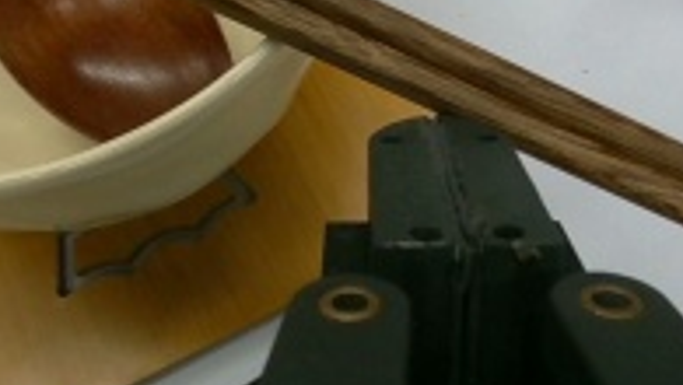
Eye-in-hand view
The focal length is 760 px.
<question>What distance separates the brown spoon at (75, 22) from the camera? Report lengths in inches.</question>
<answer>approx. 6.1 in</answer>
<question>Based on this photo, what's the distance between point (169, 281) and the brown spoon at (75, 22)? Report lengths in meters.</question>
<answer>approx. 0.058 m</answer>
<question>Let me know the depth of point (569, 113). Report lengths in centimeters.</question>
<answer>approx. 10.0 cm</answer>
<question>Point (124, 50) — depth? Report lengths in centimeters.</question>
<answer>approx. 15.6 cm</answer>
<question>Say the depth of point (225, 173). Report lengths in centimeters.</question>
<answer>approx. 17.7 cm</answer>
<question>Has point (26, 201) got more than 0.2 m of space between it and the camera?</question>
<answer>no</answer>
